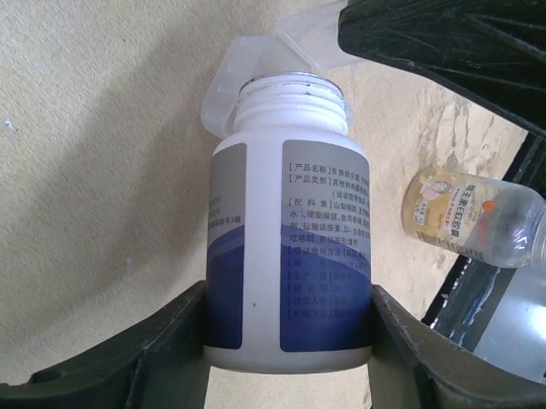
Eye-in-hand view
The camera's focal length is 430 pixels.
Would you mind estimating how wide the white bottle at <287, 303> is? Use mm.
46

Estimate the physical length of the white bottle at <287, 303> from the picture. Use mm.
83

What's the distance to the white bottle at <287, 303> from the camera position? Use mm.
108

